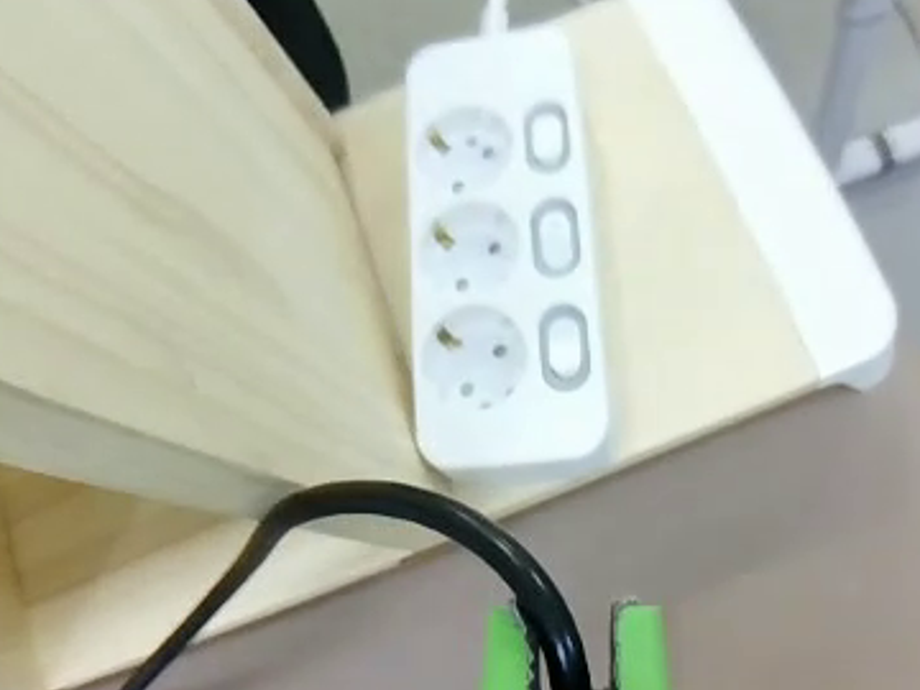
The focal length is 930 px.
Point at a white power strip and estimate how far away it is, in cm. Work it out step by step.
Position in the image: (509, 267)
Opposite edges: (413, 256), (597, 244)
Size in pixels = √((597 - 413)² + (256 - 244)²) = 184 px
True size ≈ 7.0 cm
Depth = focal length · true size / size in pixels = 930 · 7.0 / 184 = 35.4 cm
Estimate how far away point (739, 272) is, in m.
0.361
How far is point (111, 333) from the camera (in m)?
0.138
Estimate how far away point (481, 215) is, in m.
0.345
